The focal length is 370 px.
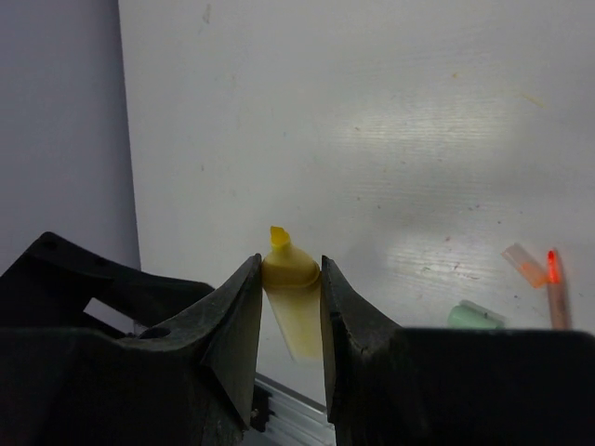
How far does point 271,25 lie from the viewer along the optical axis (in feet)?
1.455

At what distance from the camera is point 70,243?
243 mm

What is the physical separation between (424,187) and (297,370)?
1.017 feet

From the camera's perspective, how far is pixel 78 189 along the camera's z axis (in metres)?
0.673

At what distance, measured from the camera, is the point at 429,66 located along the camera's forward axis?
0.337 metres

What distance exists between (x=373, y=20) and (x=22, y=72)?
579 mm

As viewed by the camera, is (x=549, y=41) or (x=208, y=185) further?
(x=208, y=185)

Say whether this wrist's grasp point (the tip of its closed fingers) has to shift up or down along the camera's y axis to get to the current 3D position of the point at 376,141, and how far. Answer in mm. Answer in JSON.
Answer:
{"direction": "up", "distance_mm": 101}

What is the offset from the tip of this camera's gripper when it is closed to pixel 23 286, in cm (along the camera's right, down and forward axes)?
(-17.0, 2.2, 7.5)

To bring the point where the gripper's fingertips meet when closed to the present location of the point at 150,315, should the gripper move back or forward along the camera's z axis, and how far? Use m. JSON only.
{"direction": "forward", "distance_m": 0.097}

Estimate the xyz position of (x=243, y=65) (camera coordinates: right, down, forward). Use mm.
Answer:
(-82, -206, 482)

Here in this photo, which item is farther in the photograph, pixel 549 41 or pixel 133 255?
pixel 133 255

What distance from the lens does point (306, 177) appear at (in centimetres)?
44.7

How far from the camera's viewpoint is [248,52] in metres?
0.472

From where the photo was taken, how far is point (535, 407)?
30 mm

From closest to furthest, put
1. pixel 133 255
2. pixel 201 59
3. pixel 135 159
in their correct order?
1. pixel 201 59
2. pixel 135 159
3. pixel 133 255

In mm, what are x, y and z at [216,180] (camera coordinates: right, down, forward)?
(-134, -61, 551)

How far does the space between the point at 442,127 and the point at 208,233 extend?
0.387 m

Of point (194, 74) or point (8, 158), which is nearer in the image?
point (194, 74)

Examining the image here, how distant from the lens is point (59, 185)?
0.648 m

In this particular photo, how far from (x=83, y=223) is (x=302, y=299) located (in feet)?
2.235

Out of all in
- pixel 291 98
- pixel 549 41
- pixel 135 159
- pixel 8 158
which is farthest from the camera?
pixel 135 159

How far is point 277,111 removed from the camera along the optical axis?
18.04 inches

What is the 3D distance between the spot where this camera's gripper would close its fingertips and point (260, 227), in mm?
363

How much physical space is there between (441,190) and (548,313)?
0.456 ft

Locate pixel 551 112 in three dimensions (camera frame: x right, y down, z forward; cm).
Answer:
(19.5, -8.6, 28.6)

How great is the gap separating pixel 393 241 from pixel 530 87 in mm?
183
